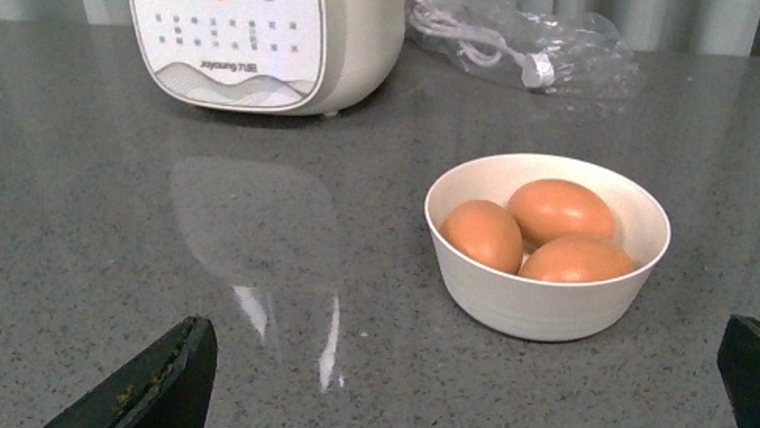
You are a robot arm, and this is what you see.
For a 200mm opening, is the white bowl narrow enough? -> yes
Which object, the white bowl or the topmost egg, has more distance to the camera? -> the topmost egg
